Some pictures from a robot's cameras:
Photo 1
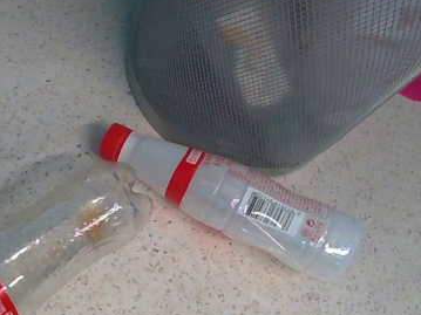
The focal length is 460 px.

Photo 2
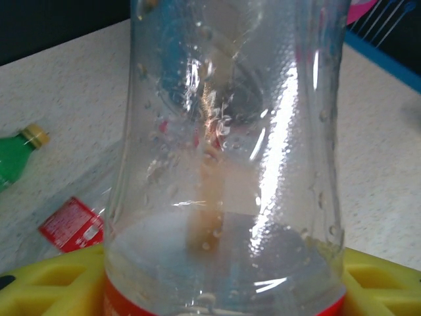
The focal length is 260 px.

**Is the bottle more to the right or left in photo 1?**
Right

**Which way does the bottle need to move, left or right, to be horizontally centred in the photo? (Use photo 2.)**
Right

